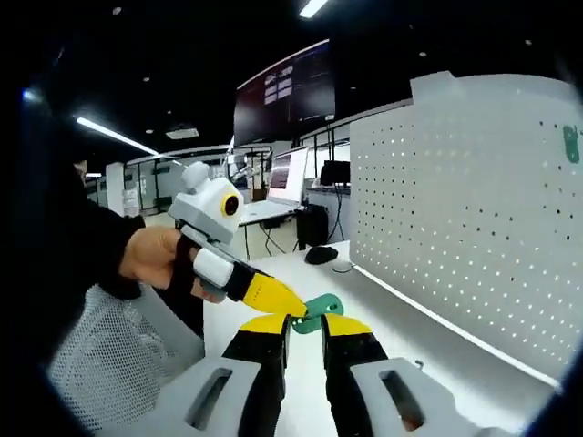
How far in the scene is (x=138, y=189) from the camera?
13.285 feet

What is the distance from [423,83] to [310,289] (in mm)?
3148

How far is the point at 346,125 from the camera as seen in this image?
448.2cm

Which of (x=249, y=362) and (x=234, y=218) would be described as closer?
(x=249, y=362)

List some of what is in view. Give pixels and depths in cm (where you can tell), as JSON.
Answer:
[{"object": "dark computer mouse", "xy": [321, 255], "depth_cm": 55.3}, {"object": "upright white pegboard panel", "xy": [474, 210]}, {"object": "large dark screen", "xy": [282, 91], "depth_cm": 63.0}]

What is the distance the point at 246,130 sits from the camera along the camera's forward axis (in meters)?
0.817

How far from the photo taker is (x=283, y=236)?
3.296m

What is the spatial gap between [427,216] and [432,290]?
0.132 m

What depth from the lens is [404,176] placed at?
1.003ft

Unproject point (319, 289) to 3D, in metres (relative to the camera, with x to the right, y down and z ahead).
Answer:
(0.037, 0.146, 0.402)

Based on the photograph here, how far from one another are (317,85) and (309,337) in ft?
2.303

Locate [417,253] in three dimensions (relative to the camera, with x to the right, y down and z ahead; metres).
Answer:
(0.206, 0.054, 0.297)

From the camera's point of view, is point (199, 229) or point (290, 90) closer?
point (199, 229)

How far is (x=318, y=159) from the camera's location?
17.668 ft

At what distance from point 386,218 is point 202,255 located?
0.338 metres

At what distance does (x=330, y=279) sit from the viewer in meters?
0.442

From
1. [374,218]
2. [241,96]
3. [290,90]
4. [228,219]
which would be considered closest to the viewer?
[228,219]

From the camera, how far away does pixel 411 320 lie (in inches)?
10.64
